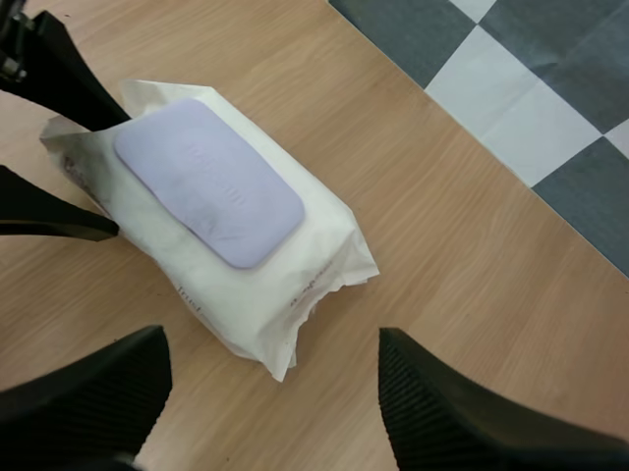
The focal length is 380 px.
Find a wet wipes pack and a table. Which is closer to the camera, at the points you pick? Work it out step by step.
Wet wipes pack: pixel (319, 250), depth ≈ 24.5 cm
Table: pixel (462, 266), depth ≈ 34.9 cm
Depths: 24.5 < 34.9
Answer: wet wipes pack
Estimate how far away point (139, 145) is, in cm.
22.0
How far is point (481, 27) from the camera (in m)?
0.358
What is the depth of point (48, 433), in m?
0.066
